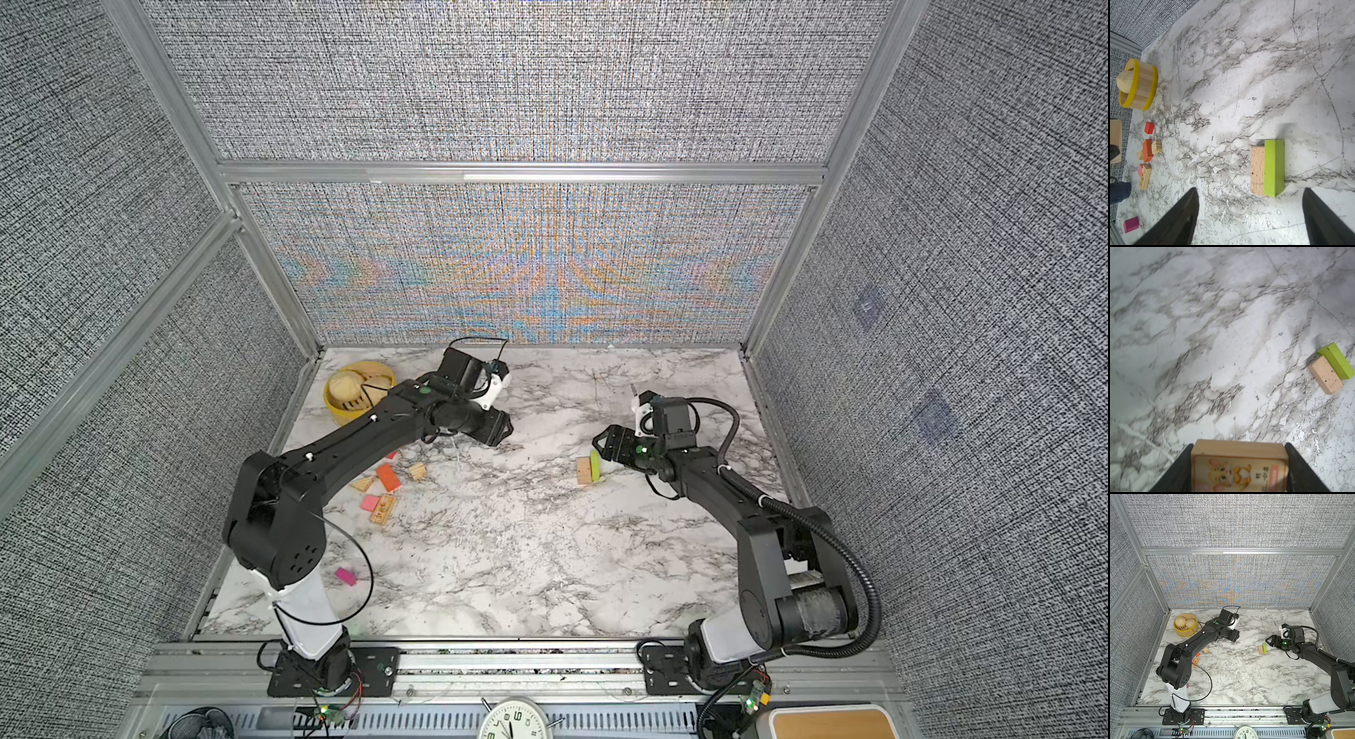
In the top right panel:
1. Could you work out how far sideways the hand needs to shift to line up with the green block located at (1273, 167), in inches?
1.1 in to the right.
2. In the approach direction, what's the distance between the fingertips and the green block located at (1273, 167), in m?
Estimated 0.055 m.
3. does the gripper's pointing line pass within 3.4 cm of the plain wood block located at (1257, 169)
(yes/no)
no
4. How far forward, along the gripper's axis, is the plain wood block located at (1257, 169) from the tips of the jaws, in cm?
7.6 cm from the fingertips.
